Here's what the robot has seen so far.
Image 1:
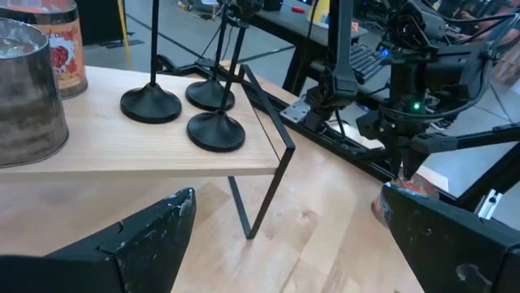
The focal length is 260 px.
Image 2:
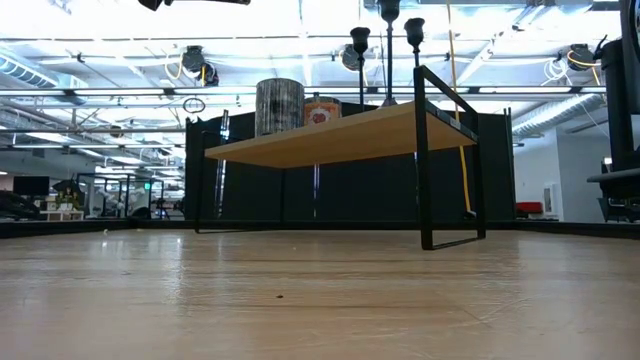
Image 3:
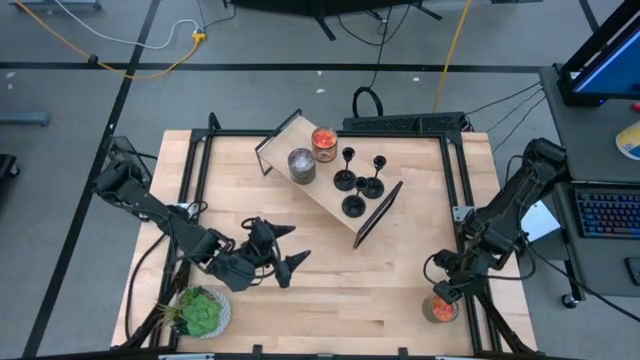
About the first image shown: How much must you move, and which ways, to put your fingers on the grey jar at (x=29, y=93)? left 174 millimeters, then up 30 millimeters, then forward 89 millimeters
